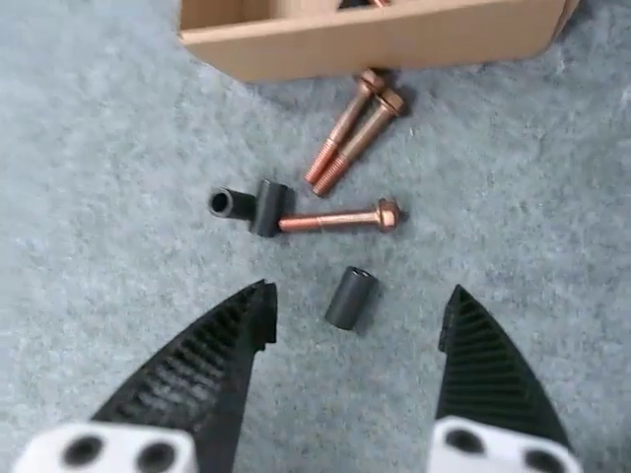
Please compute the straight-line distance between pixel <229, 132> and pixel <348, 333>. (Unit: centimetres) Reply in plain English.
Going straight from pixel <229, 132> to pixel <348, 333> covers 14.4 cm.
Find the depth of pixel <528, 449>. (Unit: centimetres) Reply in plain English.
In this image, the depth of pixel <528, 449> is roughly 7.3 cm.
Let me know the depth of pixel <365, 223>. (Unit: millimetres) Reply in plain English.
The z-distance from the camera to pixel <365, 223> is 250 mm.
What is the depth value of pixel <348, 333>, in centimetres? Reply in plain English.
Relative to the camera, pixel <348, 333> sits at a depth of 26.0 cm.
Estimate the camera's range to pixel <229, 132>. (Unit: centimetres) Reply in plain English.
The distance from the camera to pixel <229, 132> is 28.3 cm.
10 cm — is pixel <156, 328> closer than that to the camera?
no
